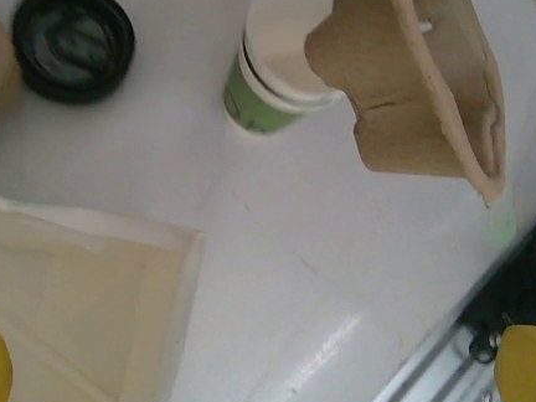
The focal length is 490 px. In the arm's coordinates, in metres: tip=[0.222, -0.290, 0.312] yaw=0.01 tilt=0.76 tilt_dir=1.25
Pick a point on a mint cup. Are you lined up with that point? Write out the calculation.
Mint cup: at (274, 88)
Where the gripper would land if lowered straight down: (136, 314)
Offset right in the picture ~ 0.073 m
Offset up in the picture ~ 0.144 m
Picture right, in the arm's axes = (cos(yaw), sin(yaw)) = (cos(0.01), sin(0.01)) = (1.000, 0.010)
Picture up, in the arm's axes = (-sin(yaw), cos(yaw)) = (-0.010, 1.000)
Move = offset right * picture right + offset up * picture up = 0.073 * (1.000, 0.010) + 0.144 * (-0.010, 1.000) = (0.072, 0.145) m
Goal = tip + move = (0.222, -0.290) + (0.072, 0.145) = (0.294, -0.145) m
Length of the move = sqrt(0.072**2 + 0.145**2) = 0.162 m
Lined up (within 0.02 m)? 0.162 >= 0.02, so no
